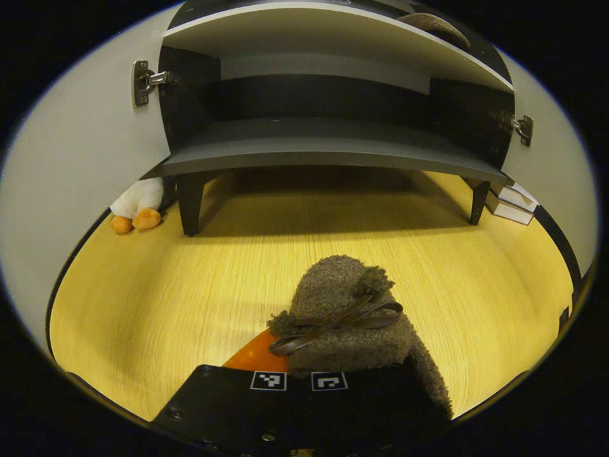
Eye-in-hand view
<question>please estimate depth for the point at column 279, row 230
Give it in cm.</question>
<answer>26.9</answer>
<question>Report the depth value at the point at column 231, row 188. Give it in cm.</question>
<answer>35.1</answer>
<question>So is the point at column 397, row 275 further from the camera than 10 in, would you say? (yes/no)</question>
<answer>No</answer>
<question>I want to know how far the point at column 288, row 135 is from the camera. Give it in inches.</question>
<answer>8.5</answer>
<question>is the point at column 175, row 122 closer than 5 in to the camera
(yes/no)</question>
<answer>No</answer>
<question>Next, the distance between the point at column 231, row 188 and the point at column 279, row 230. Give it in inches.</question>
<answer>6.2</answer>
